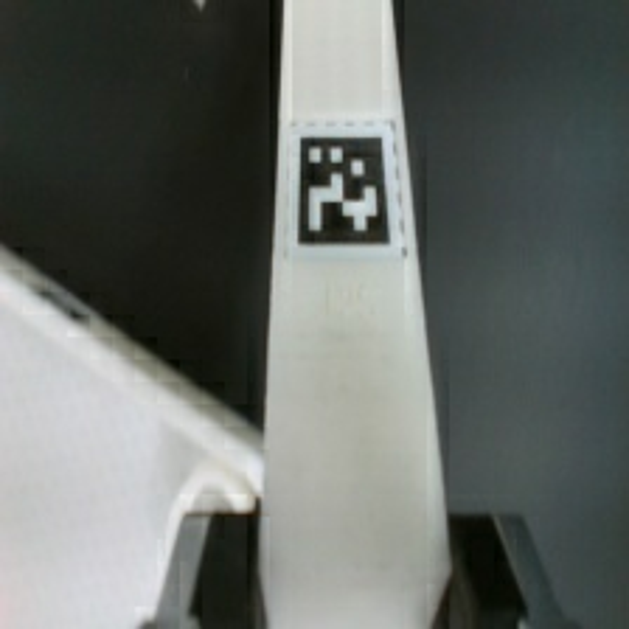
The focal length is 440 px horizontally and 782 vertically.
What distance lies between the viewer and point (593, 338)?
0.216m

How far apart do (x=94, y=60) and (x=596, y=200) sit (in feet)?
0.794

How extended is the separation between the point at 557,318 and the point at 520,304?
0.72 inches

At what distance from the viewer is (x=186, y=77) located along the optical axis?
8.14 inches

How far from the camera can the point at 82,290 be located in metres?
0.201

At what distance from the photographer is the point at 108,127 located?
0.204 m

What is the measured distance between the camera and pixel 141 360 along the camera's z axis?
7.92 inches

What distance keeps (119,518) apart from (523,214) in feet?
0.670

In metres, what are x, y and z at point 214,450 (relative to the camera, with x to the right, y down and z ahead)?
(-0.047, 0.036, 0.199)

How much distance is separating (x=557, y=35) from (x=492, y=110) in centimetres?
4.0

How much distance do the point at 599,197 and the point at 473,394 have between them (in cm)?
8.4

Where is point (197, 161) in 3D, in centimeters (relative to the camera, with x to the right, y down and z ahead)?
(-5.6, -3.9, 20.6)

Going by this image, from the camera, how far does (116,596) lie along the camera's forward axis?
19.8 cm

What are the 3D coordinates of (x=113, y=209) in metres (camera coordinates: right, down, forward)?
(-0.094, -0.026, 0.203)

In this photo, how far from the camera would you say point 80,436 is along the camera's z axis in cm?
19.9

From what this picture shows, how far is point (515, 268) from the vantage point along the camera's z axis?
0.701 ft

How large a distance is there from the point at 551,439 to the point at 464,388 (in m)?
0.044

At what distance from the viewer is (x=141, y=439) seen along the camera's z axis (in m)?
0.200

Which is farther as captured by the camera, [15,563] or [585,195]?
[585,195]
